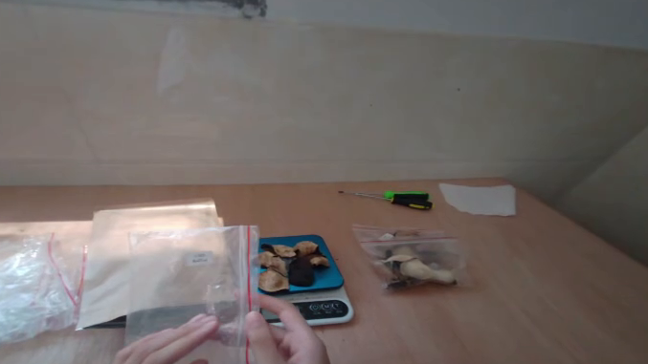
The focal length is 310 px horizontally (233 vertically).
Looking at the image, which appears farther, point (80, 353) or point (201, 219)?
point (201, 219)

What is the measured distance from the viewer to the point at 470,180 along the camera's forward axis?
0.790 meters

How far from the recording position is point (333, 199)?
0.633m

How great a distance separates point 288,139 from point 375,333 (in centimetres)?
44.9

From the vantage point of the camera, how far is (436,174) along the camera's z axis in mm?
758

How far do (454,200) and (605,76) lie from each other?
42.6cm

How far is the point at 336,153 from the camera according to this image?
2.128ft

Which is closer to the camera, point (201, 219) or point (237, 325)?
point (237, 325)

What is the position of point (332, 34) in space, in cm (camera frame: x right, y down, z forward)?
(0.9, -29.6, 51.4)

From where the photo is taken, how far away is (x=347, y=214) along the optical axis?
587 mm

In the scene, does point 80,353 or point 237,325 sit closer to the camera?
point 237,325

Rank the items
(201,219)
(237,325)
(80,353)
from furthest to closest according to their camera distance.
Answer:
(201,219) > (80,353) > (237,325)

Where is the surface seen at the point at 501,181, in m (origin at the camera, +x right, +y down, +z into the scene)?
(0.419, 0.004, 0.810)

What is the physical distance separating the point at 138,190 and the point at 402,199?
0.545 m

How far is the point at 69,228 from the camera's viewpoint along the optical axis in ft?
1.458

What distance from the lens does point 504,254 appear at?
544 millimetres

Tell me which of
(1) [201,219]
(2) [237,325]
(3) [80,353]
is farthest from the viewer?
(1) [201,219]

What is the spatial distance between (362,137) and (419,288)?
1.249ft

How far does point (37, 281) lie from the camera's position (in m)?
0.323

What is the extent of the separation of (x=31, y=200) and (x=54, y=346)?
40.5cm

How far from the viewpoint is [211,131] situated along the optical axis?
549mm

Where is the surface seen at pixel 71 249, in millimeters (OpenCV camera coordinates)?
(-375, 132, 393)

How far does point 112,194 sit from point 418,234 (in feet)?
1.955
